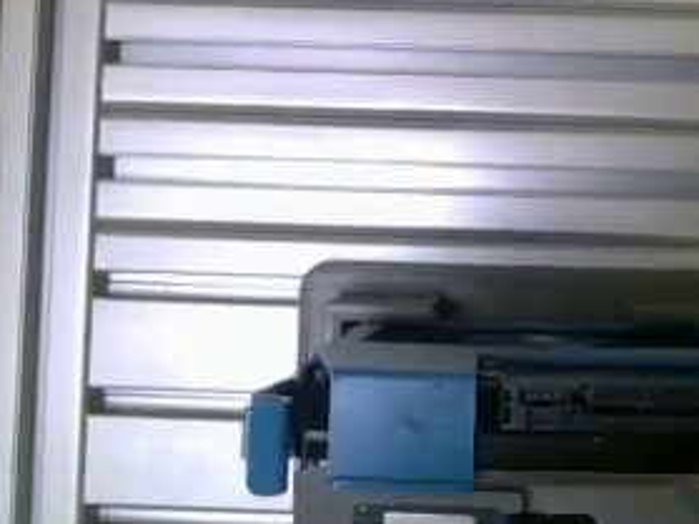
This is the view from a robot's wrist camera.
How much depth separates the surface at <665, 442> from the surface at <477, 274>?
0.154 metres
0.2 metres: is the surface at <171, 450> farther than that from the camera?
Yes
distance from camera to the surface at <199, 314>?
0.346 metres
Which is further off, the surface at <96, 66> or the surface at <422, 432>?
The surface at <96, 66>
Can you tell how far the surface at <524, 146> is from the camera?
0.326 metres
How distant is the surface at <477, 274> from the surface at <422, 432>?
0.157 metres
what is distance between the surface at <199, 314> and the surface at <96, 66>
0.093 metres
